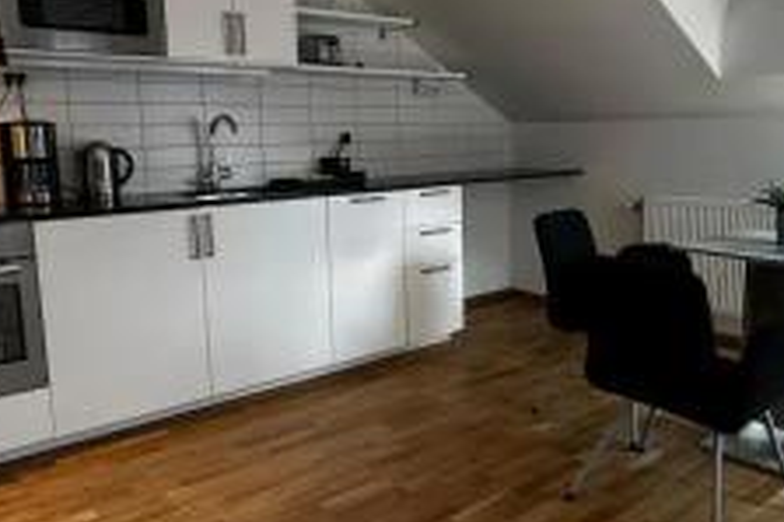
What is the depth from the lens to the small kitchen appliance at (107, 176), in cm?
307.9
